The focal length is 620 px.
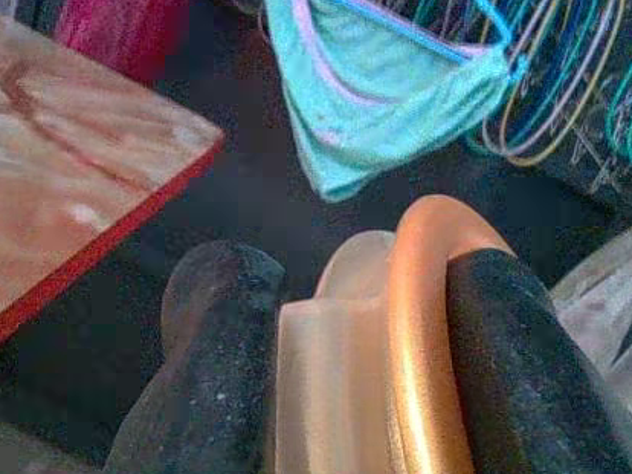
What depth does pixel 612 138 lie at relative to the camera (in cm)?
61.6

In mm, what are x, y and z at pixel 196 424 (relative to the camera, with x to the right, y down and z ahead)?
(-12, 18, 61)

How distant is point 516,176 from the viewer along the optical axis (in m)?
0.645

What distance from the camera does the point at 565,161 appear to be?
625 millimetres

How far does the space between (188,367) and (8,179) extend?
1.030 ft

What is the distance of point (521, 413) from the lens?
0.061 meters

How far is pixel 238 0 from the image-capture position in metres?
0.627

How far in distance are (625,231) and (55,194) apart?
1.795 ft

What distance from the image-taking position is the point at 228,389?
0.213 ft

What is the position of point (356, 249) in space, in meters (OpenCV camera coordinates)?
(0.008, 0.002, 0.115)

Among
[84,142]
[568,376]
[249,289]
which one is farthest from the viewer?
[84,142]

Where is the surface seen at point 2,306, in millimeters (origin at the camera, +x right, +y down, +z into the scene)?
(-129, 29, 256)

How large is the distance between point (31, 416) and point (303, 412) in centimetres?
95.2

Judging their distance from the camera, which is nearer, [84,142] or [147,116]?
[84,142]

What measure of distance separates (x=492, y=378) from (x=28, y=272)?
260 mm

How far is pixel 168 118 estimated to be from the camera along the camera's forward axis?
0.504 meters

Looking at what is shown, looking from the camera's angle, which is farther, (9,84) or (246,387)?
(9,84)

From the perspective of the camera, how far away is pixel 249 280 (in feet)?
0.285

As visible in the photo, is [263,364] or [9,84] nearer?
[263,364]

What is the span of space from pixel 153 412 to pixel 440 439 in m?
0.031

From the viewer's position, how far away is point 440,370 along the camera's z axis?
0.246ft

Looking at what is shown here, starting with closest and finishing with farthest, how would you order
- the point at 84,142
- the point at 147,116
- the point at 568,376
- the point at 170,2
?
the point at 568,376, the point at 84,142, the point at 147,116, the point at 170,2

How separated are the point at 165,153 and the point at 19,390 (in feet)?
2.001
